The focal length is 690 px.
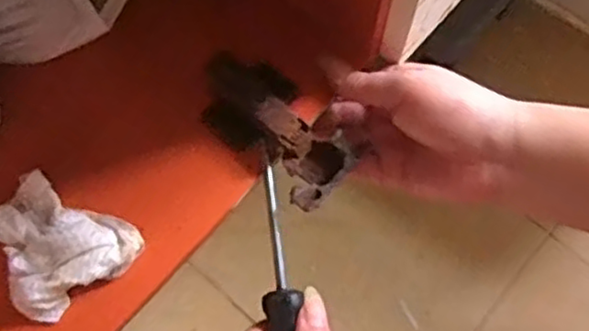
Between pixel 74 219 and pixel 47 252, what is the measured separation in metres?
0.022

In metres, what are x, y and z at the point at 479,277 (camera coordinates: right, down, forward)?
(0.211, 0.127, 0.805)

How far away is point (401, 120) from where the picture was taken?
0.380 metres

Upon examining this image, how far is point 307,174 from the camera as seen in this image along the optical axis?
15.72 inches

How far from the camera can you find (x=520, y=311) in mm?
795

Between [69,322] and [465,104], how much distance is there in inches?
9.64

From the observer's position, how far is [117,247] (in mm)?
364

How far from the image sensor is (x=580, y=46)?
35.86 inches

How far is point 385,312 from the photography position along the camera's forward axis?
2.646 ft

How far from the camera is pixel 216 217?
1.284 ft

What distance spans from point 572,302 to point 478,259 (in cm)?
11.3

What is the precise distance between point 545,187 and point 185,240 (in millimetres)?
197

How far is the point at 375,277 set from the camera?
81.4cm

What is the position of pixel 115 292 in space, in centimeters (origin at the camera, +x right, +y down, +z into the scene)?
(-10.0, 7.0, 38.3)

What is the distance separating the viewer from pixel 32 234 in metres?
0.361

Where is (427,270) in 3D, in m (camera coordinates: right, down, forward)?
(0.154, 0.121, 0.811)

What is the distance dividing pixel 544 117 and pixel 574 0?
2.013ft

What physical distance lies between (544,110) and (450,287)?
0.475 metres
